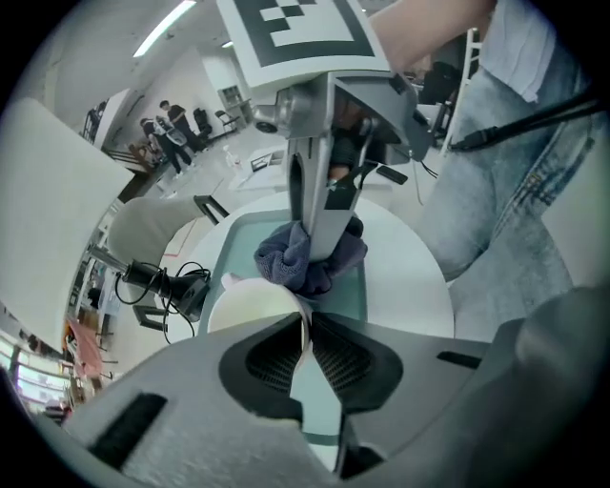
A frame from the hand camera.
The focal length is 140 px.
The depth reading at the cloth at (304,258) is 10 centimeters.
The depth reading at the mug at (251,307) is 13 centimeters.
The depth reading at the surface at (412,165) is 124 centimeters.
